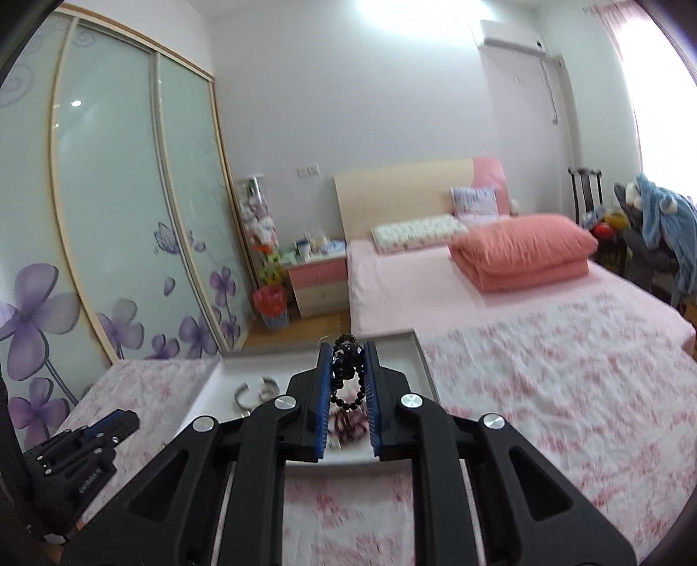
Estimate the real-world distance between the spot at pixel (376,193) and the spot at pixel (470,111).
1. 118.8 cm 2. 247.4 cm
1. 118.8 cm
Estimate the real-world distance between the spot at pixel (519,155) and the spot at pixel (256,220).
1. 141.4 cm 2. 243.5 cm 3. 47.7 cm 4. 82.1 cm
2. 243.5 cm
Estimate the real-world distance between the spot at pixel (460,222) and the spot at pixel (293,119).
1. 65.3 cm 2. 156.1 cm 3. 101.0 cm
2. 156.1 cm
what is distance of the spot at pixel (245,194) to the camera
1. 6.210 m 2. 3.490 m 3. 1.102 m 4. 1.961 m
4. 1.961 m
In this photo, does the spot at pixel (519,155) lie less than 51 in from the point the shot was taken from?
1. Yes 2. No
2. No
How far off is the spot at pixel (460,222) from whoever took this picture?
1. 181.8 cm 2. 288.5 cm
1. 181.8 cm
